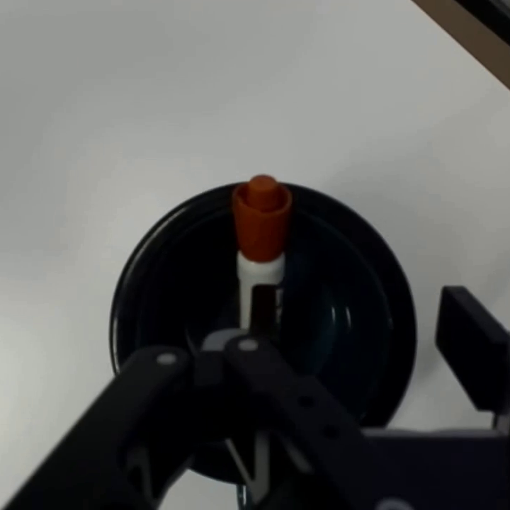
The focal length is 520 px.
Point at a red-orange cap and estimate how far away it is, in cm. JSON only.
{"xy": [263, 199], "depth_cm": 16.1}
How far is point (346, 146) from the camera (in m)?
0.28
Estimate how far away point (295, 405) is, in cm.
9.4
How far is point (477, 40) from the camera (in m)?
1.10
